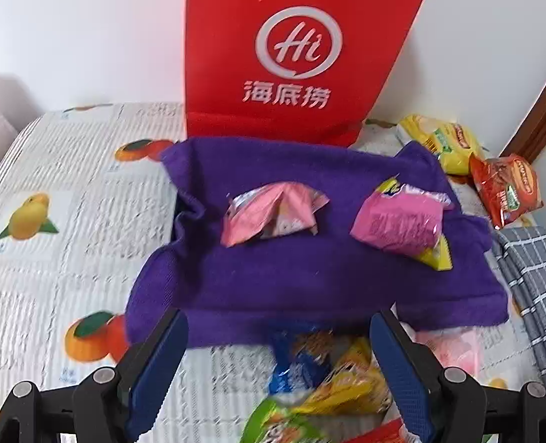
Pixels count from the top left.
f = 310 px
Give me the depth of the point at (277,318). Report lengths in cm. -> I'd estimate 21.1 centimetres.
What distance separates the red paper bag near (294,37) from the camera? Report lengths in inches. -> 10.2 inches, roughly.
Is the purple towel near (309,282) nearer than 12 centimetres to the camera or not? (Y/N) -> N
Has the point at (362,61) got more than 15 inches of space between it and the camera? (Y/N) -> N
